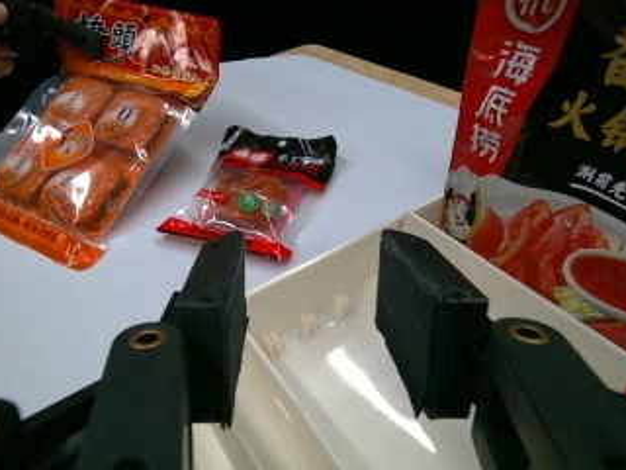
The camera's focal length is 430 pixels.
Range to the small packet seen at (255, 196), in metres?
Approx. 0.335 metres.
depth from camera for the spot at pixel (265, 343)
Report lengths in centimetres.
Approx. 23.8 centimetres.
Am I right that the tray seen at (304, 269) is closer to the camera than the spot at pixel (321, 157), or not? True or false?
True.
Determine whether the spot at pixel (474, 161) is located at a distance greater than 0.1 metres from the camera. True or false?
True.
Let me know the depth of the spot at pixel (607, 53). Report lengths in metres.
Approx. 0.171 metres.
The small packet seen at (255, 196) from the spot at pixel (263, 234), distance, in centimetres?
Approx. 3.6 centimetres.
